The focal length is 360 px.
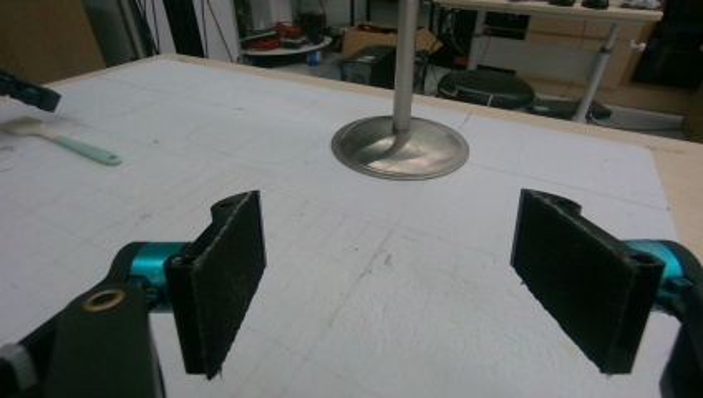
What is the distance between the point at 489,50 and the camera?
1.860m

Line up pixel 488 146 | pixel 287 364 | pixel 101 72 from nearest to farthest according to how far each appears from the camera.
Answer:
pixel 287 364
pixel 488 146
pixel 101 72

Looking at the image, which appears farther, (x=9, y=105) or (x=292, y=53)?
(x=292, y=53)

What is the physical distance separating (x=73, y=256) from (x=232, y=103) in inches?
11.88

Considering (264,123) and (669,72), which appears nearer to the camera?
(264,123)

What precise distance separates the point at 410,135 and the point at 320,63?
110.94 inches

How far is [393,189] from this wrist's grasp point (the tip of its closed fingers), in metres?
0.216

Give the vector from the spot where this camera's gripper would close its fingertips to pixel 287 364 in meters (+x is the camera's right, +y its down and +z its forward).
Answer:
(-0.043, 0.082, 0.078)

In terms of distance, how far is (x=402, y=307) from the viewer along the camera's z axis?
0.221 m

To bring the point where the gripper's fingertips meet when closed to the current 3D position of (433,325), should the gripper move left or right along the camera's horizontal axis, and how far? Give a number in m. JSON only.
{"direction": "right", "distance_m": 0.039}

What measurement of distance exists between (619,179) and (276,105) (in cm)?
40.5

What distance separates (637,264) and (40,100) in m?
0.553

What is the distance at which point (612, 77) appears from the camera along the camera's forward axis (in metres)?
2.104

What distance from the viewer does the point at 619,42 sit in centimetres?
200.7

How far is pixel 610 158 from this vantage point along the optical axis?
37.4 cm

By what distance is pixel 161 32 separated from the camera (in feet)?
4.724

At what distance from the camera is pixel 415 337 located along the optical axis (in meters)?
0.204

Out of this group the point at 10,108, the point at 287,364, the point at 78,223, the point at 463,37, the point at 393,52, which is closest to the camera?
the point at 287,364

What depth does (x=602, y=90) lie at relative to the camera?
7.130ft

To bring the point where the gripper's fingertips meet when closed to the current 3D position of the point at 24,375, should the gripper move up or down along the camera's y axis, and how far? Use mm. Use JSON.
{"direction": "down", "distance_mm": 22}

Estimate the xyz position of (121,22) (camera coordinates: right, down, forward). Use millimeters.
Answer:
(-1216, -929, 1888)

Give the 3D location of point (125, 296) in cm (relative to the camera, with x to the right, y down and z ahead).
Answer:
(-3.8, 1.6, 6.0)

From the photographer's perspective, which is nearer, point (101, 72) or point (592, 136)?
point (592, 136)

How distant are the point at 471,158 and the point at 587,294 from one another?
1.031 ft

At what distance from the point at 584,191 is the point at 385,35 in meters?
2.528

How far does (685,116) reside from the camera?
1959 mm

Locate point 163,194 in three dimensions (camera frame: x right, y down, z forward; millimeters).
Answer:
(-167, -3, 318)
